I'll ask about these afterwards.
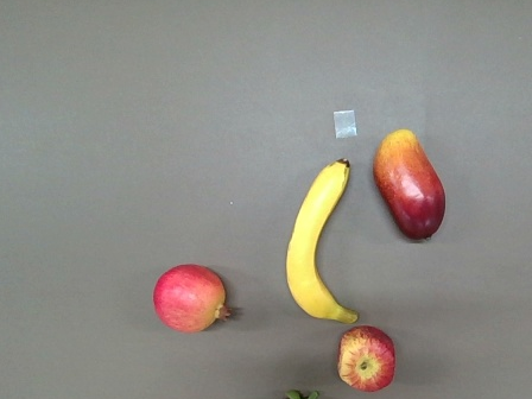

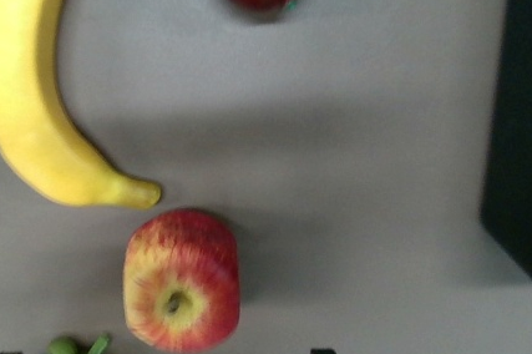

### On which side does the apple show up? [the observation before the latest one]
right

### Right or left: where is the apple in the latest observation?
left

